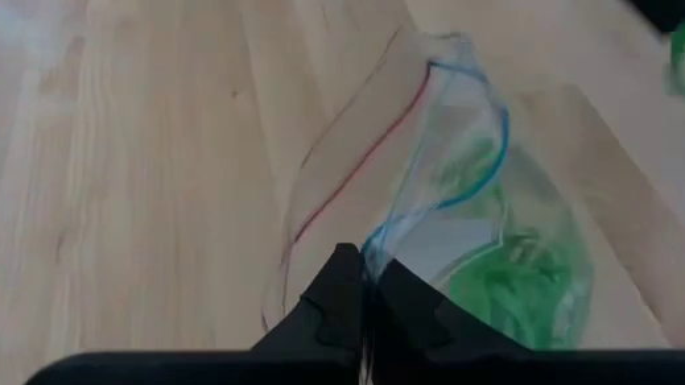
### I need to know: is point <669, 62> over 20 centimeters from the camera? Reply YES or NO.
YES

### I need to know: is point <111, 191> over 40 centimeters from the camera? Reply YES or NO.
NO

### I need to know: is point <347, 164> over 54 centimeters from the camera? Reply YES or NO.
NO

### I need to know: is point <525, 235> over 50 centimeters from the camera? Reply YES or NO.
NO

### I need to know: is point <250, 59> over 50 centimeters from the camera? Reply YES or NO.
NO

